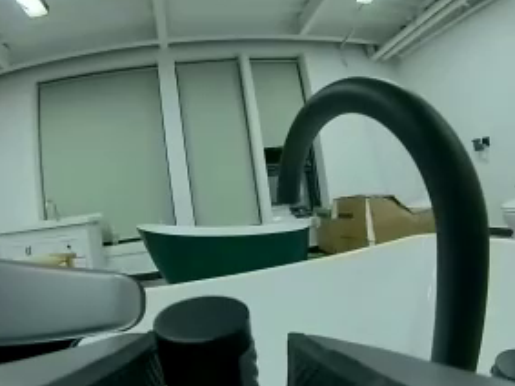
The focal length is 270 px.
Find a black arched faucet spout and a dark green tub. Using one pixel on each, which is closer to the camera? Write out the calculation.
Black arched faucet spout: at (463, 212), depth ≈ 9.6 cm
Dark green tub: at (217, 244), depth ≈ 165.7 cm
Comparison: 9.6 < 165.7
Closer: black arched faucet spout
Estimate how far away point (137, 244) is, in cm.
304.9
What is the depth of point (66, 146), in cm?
305.1
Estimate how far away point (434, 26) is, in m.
2.59
